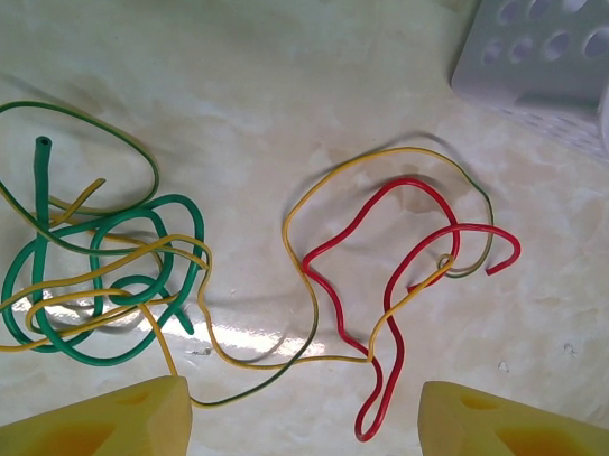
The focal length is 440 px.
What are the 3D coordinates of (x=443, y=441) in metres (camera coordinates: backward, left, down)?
(-0.079, -0.025, 0.039)

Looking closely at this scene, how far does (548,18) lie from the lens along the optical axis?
0.143 metres

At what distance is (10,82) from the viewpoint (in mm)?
139

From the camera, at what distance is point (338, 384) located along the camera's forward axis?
222 mm

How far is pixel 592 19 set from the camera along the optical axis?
0.410 ft

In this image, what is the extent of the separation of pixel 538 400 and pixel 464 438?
26.0cm

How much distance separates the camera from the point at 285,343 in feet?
0.668

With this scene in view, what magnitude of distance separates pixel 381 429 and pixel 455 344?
0.063 m

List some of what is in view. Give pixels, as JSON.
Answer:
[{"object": "yellow cable", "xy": [394, 150]}]

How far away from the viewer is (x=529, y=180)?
8.75 inches

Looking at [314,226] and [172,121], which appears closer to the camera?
[172,121]

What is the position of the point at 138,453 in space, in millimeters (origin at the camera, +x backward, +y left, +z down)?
(-66, 26, 35)

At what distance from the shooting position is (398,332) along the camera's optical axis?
0.222 m

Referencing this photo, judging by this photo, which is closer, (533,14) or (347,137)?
(533,14)

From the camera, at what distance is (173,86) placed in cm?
15.5

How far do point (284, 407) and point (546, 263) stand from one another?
16.4 centimetres

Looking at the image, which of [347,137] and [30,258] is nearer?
[30,258]

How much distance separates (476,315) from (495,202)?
2.51 inches
